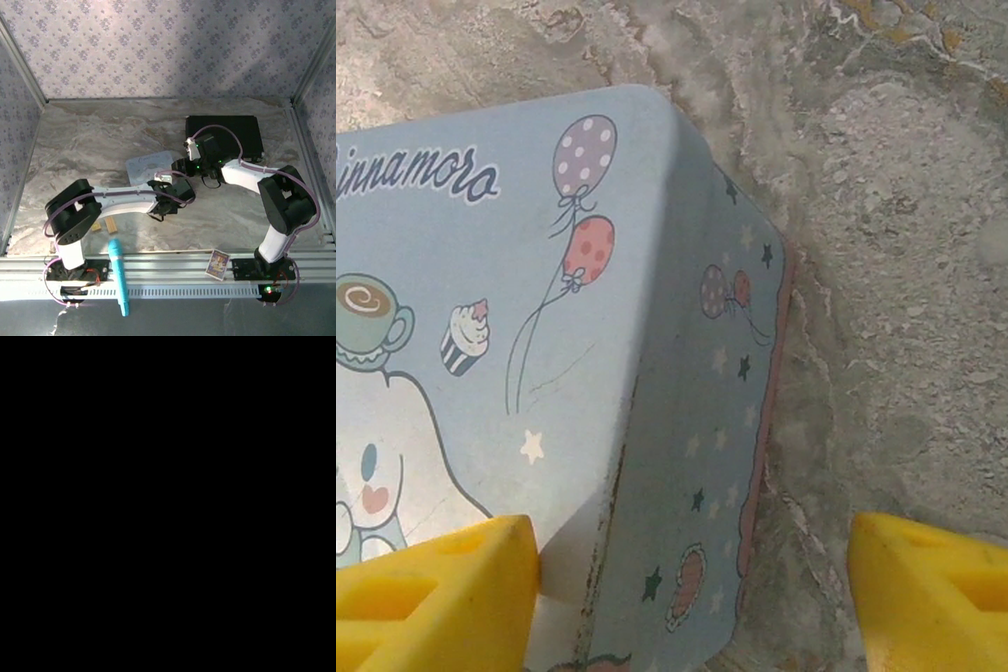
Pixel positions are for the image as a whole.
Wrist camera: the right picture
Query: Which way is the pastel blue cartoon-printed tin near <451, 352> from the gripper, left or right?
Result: For the pastel blue cartoon-printed tin near <451, 352>, it's left.
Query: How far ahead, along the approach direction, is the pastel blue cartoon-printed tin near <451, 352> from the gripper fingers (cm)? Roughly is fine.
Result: Something like 3 cm.
